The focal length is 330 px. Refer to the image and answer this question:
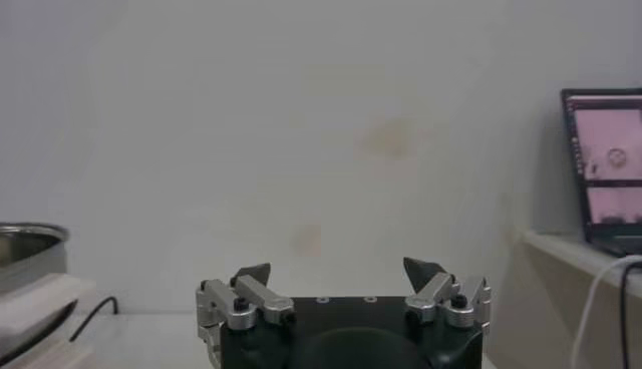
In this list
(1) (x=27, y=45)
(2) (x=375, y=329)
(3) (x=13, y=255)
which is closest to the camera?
(2) (x=375, y=329)

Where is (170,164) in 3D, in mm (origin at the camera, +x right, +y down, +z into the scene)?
(-270, -45, 579)

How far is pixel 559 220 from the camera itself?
0.599 m

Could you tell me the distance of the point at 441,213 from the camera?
596mm

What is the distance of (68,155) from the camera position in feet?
1.885

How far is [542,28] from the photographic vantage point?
555 millimetres

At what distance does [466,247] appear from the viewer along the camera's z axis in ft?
1.985

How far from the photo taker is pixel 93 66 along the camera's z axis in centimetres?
55.6

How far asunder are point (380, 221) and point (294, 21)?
37.3 centimetres

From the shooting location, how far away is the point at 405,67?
562mm

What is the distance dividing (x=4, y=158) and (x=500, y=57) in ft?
2.884

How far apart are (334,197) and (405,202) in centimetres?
12.8

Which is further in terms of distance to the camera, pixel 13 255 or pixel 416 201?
pixel 416 201

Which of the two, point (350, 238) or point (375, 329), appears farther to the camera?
point (350, 238)

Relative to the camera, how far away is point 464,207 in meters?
0.595

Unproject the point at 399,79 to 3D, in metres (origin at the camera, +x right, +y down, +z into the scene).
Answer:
(0.130, -0.190, 0.564)

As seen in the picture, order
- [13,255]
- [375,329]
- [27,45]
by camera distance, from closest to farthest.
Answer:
[375,329] < [13,255] < [27,45]

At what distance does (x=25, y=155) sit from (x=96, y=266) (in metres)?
0.228

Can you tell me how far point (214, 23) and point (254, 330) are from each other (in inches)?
21.69

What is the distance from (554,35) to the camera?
0.556 m

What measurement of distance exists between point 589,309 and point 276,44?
0.592 m

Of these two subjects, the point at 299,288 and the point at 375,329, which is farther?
the point at 299,288

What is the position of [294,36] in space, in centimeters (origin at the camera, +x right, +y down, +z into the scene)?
(-4.9, -25.9, 55.3)
